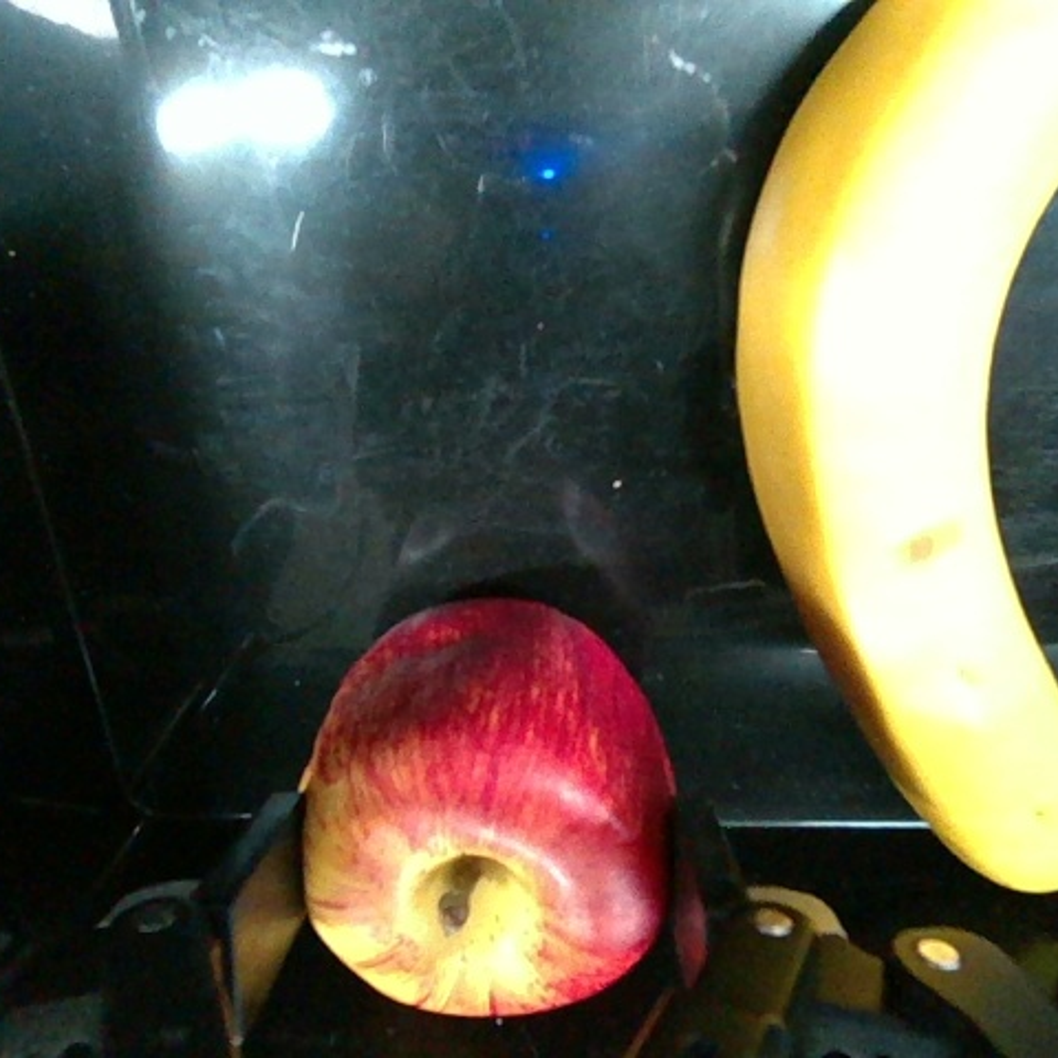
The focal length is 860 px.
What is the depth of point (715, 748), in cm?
20.3
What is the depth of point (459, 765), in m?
0.14
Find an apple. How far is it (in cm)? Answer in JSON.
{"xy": [486, 787], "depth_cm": 13.5}
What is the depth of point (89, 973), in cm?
10.8
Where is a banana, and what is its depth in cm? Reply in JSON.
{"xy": [937, 133], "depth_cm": 11.5}
